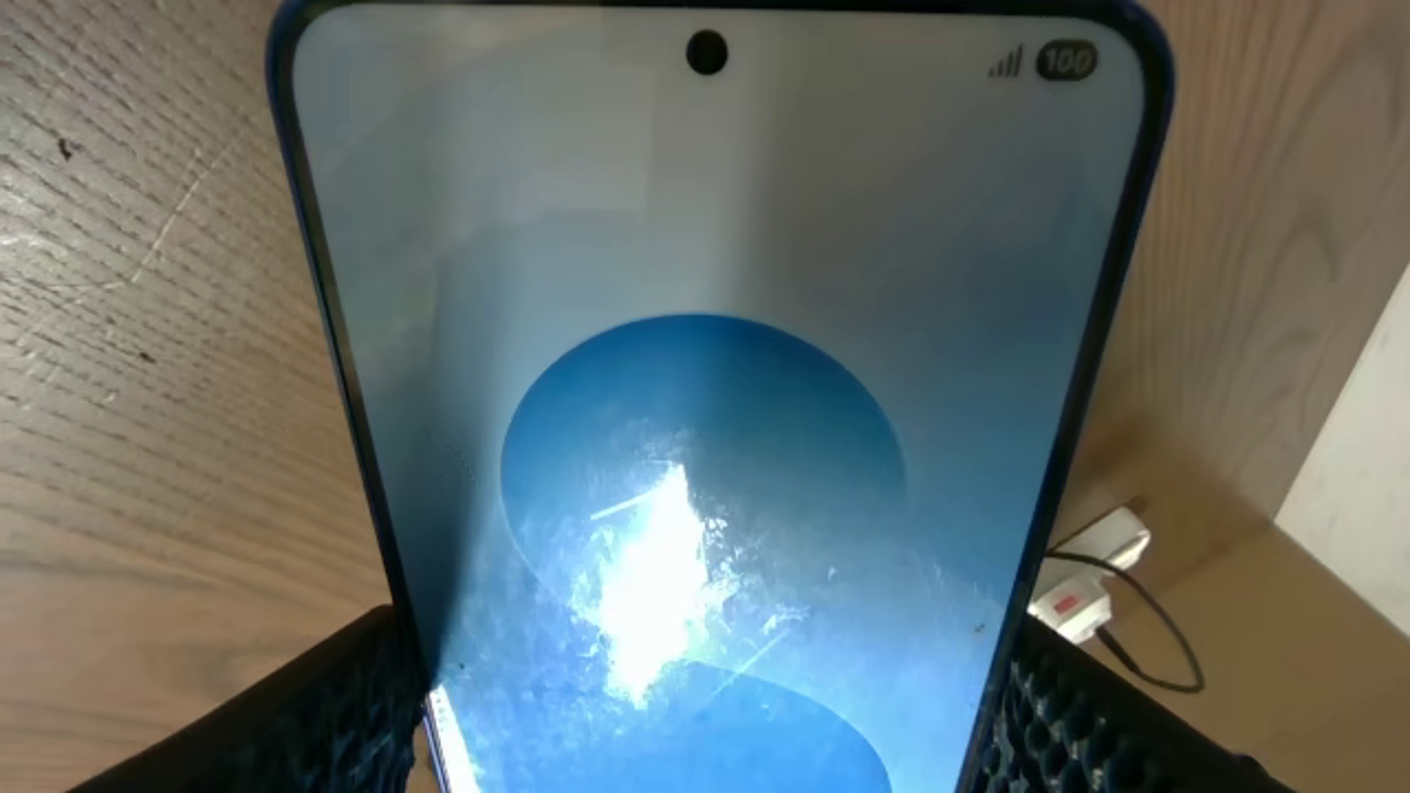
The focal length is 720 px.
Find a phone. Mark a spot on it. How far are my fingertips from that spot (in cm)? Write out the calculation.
Where the fingertips would meet: at (703, 650), depth ≈ 9.5 cm
Phone: at (721, 234), depth ≈ 6.7 cm
Forward = object depth - fingertip depth = 6.7 - 9.5 = -2.8 cm
Right of the fingertips ≈ 0.2 cm
Down from the fingertips ≈ -4.9 cm
Distance = sqrt(forward^2 + right^2 + down^2) = sqrt((-2.8)^2 + 0.2^2 + (-4.9)^2) = 5.6 cm
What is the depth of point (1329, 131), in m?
0.304
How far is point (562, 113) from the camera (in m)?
0.064
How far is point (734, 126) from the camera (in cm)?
6.3
